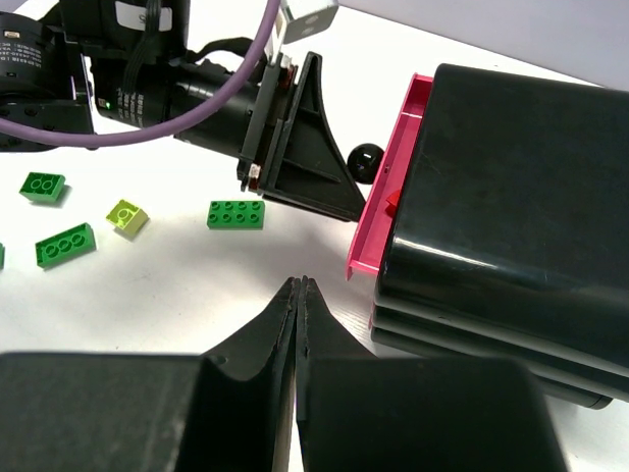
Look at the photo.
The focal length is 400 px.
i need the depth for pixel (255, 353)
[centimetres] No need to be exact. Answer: 8 cm
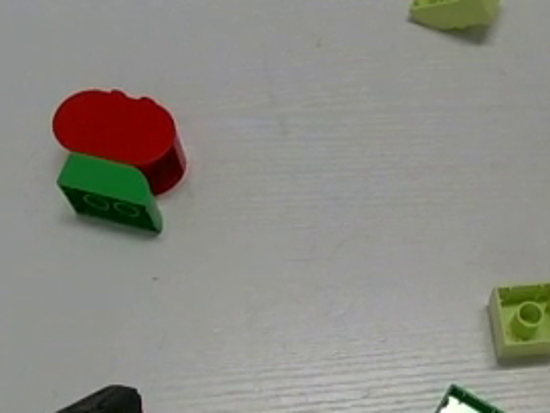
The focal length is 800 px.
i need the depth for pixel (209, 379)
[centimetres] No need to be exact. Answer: 39 cm
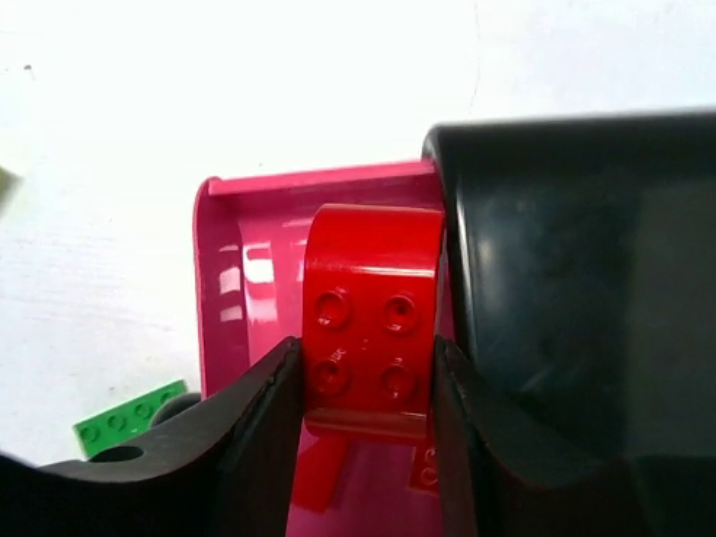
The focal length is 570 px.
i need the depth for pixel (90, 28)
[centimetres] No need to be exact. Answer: 36 cm
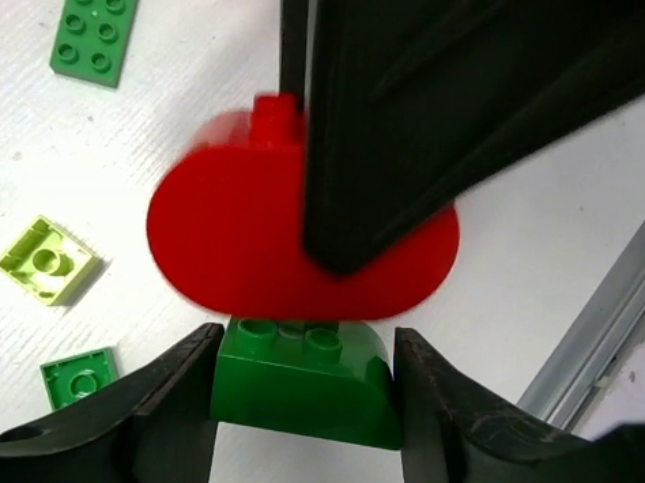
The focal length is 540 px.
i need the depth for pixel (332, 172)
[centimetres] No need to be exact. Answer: 9 cm
